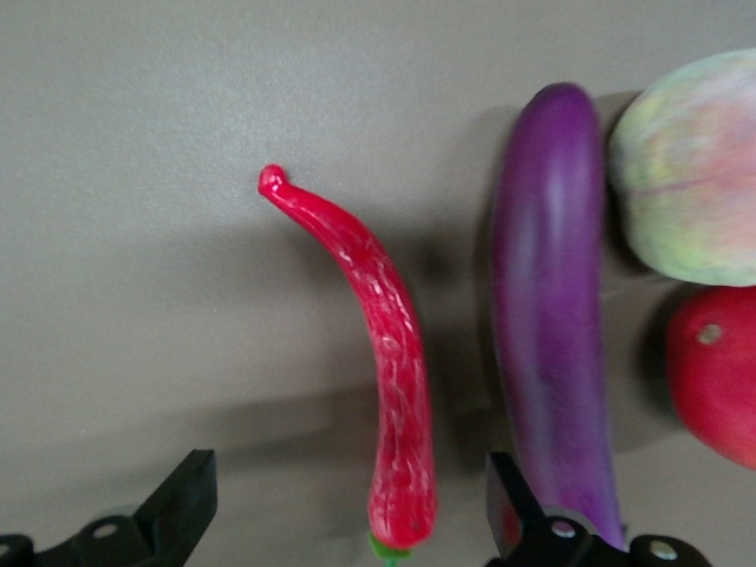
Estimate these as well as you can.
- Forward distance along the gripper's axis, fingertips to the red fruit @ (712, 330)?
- 0.005 m
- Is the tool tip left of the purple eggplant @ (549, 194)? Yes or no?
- yes
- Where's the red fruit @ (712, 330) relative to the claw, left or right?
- right
